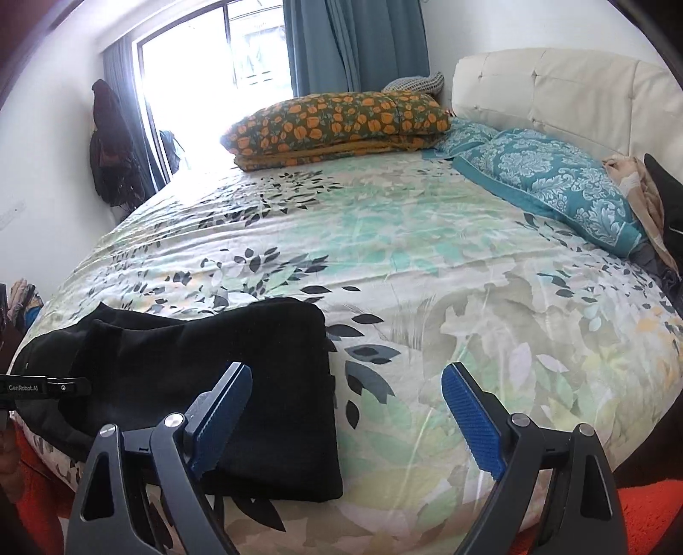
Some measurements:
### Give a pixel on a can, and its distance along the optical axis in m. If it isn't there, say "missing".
missing

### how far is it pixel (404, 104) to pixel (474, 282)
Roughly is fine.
0.92 m

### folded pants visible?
yes

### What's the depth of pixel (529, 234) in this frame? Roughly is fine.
0.38 m

